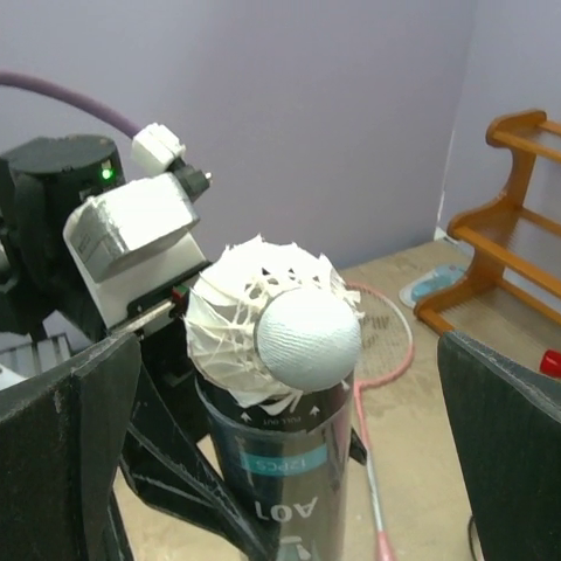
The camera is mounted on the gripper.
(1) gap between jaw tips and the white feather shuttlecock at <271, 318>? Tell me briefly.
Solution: Approximately 2.4 centimeters.
